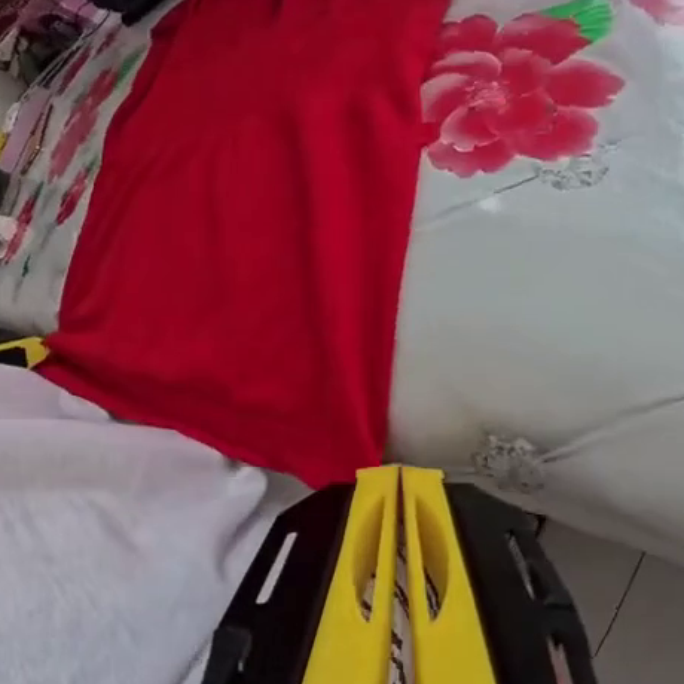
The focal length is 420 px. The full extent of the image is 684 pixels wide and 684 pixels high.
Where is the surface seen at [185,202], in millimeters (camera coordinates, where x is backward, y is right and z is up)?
(-294, -111, 104)

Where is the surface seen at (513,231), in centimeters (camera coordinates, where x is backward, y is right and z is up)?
(-17.1, 7.0, 5.0)

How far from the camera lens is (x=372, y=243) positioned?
204 millimetres

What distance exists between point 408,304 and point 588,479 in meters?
0.107

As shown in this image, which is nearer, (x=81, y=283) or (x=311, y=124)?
(x=311, y=124)

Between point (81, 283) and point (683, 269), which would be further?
point (81, 283)

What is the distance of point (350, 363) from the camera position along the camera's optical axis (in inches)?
7.66

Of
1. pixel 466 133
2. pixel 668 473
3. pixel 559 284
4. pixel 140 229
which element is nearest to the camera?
pixel 668 473

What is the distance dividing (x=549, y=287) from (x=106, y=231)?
366mm

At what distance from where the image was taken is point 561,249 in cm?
15.8

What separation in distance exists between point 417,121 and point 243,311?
0.138 meters

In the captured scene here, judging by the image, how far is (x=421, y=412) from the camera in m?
0.181

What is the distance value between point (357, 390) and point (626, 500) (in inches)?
5.00

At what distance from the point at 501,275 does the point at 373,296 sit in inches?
2.30

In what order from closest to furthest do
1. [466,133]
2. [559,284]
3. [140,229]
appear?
1. [559,284]
2. [466,133]
3. [140,229]

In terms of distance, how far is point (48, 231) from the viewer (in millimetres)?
512

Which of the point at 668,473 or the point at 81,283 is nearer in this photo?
the point at 668,473

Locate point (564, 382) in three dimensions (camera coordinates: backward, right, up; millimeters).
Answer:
(-147, 85, -12)

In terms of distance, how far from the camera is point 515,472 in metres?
0.160

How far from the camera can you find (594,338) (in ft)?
0.469

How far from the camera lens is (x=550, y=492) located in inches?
6.01

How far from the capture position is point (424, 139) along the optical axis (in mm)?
210

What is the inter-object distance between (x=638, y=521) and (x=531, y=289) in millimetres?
103
